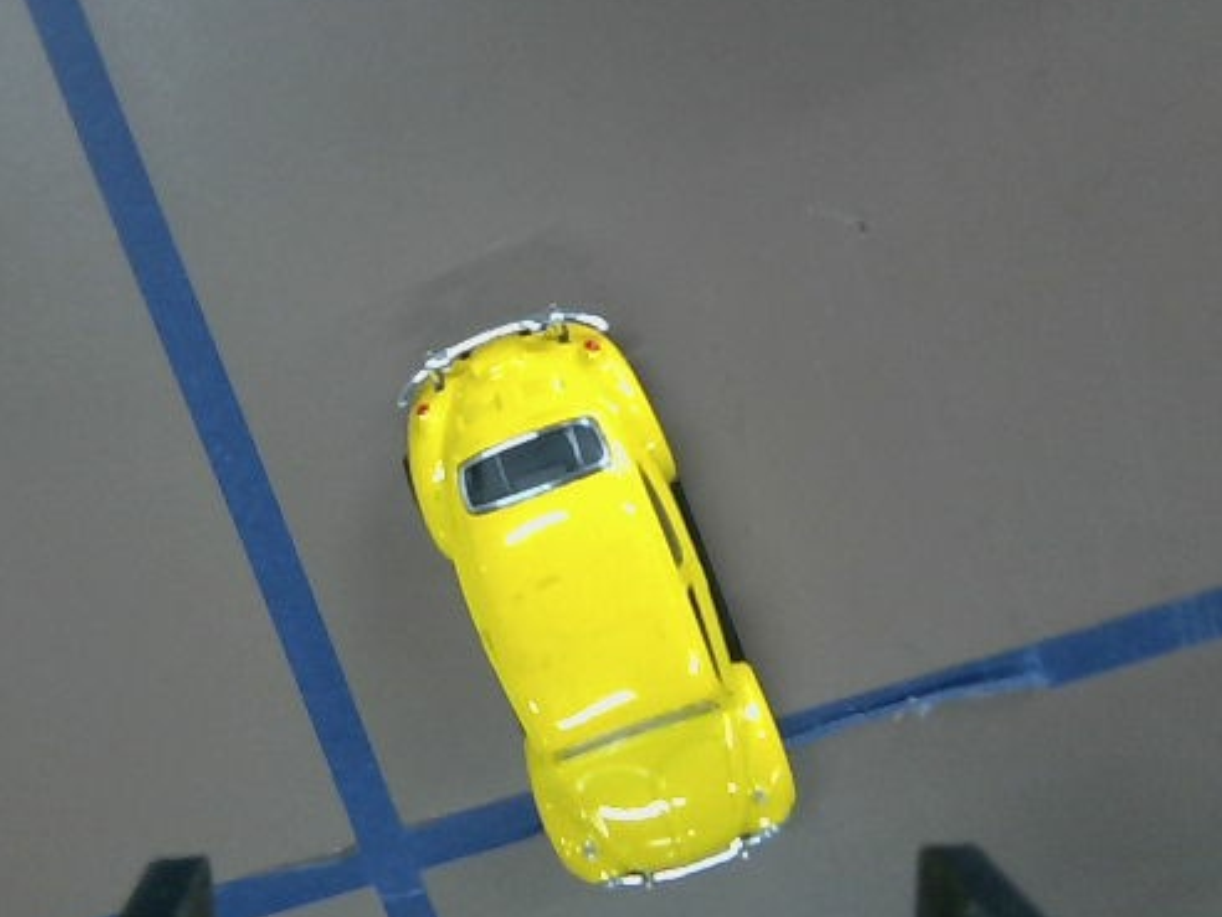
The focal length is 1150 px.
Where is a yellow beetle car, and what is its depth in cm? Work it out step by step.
Position in the image: (542, 470)
Opposite edges: (487, 332), (698, 869)
Size in pixels = √((698 − 487)² + (869 − 332)²) = 577 px
Physical size ≈ 10.5 cm
Distance = focal length × physical size / size in pixels = 1150 × 10.5 / 577 = 20.9 cm
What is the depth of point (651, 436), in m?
0.206
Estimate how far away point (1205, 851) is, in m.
0.230
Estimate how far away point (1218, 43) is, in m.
0.205
